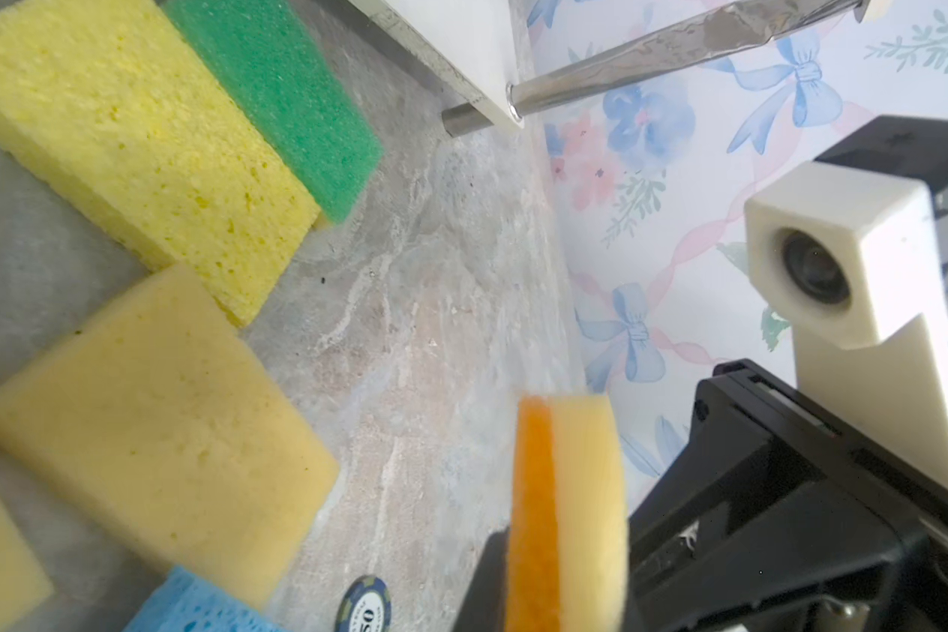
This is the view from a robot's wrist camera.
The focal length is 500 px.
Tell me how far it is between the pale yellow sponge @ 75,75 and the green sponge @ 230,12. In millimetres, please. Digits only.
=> 78
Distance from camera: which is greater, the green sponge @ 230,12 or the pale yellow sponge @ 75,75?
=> green sponge
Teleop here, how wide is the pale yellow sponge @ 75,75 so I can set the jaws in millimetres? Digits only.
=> 76
